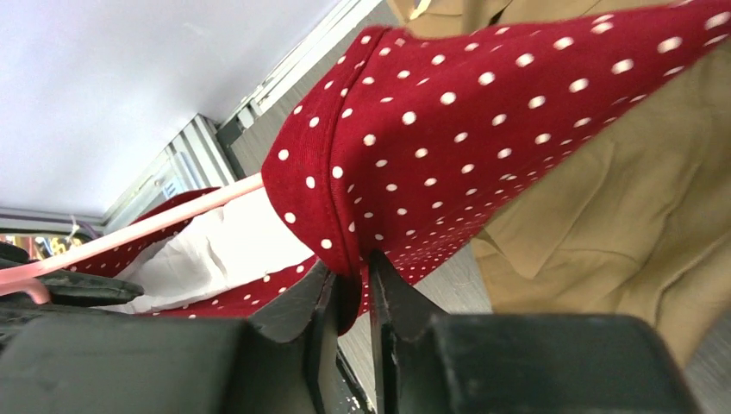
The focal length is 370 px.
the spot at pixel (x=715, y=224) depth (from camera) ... 20.6 cm
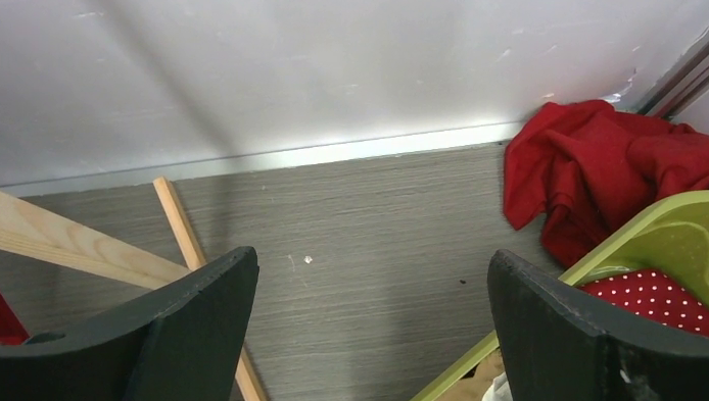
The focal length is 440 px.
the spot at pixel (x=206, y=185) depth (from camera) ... 49.9 cm
